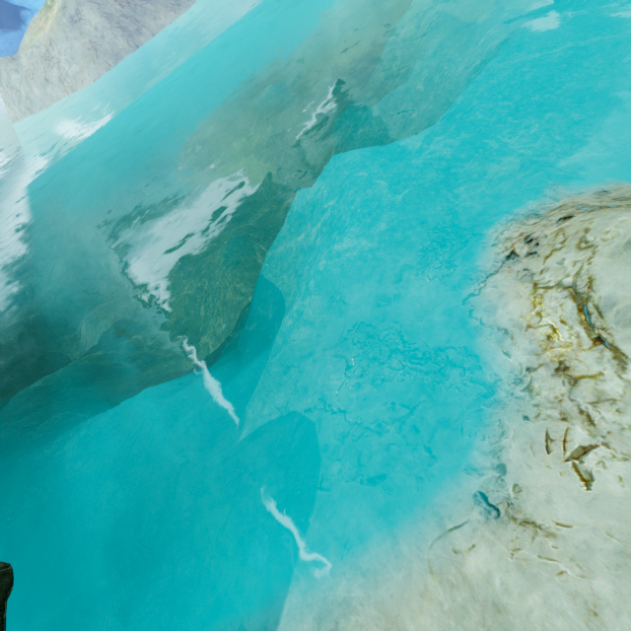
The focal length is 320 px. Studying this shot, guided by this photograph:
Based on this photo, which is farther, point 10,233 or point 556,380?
point 10,233

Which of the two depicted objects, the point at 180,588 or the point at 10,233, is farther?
the point at 10,233

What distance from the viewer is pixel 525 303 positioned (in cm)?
411

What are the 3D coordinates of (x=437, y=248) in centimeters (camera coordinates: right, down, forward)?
(218, -119, 564)

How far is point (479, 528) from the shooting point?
3219 mm

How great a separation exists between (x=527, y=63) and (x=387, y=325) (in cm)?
731

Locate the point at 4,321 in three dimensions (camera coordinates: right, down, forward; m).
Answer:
(-23.37, 0.48, 23.70)

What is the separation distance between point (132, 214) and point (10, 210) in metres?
18.6

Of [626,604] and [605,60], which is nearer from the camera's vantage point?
[626,604]

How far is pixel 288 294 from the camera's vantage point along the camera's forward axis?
28.1ft

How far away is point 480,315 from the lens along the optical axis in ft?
14.8

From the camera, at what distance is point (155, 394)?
7.93 m

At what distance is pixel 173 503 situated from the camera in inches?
223

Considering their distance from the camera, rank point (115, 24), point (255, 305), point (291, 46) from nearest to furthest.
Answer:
1. point (255, 305)
2. point (291, 46)
3. point (115, 24)

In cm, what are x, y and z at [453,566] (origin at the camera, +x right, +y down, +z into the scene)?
(136, 248, 311)

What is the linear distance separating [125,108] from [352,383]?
2885 centimetres

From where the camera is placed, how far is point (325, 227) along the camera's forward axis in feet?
25.8

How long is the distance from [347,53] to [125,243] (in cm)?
2033

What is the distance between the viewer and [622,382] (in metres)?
3.22

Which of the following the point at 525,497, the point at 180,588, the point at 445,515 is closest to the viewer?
the point at 525,497

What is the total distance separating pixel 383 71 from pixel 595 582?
68.0 feet

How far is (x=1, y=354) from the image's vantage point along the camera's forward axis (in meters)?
20.2

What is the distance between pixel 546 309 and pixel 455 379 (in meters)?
1.41
